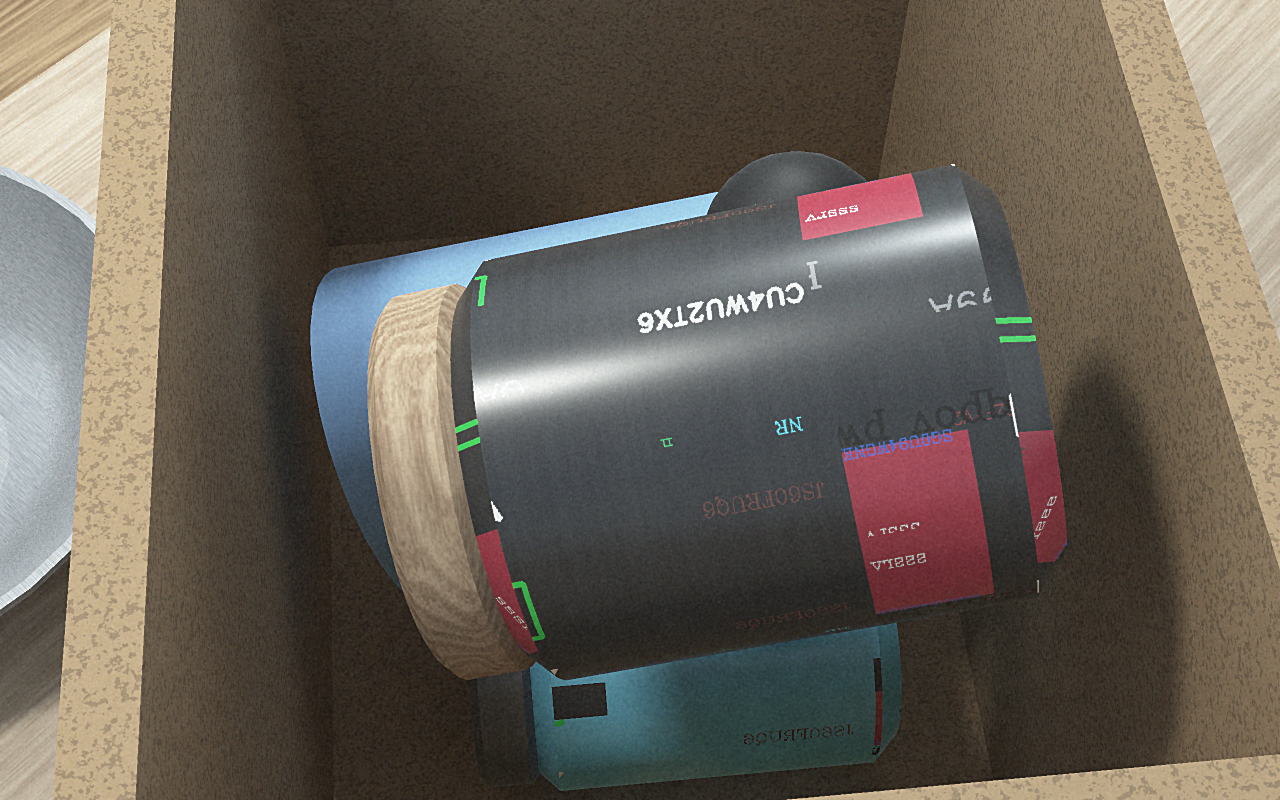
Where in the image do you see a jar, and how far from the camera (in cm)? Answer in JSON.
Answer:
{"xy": [719, 433], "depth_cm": 30.4}

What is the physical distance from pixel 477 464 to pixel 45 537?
0.261 m

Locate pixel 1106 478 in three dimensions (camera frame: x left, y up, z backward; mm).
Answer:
(-94, -16, -379)

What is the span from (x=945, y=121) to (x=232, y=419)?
214mm

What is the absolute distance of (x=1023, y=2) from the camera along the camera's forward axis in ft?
1.352

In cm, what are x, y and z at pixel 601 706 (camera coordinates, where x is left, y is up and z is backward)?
(0.9, -7.5, -45.7)

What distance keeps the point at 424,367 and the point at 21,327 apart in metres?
0.295

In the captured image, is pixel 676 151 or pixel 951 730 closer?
pixel 951 730

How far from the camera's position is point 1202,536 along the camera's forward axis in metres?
0.326

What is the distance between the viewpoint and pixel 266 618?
40.9 centimetres

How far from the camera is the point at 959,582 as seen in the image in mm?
315

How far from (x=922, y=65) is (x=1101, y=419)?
17.0cm

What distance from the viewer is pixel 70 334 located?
1.848 ft

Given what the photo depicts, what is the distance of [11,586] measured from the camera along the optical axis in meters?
0.514

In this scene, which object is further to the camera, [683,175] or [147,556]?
[683,175]

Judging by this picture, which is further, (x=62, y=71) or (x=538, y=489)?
(x=62, y=71)

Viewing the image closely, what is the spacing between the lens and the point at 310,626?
0.480m

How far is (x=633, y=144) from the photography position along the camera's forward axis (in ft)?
1.871
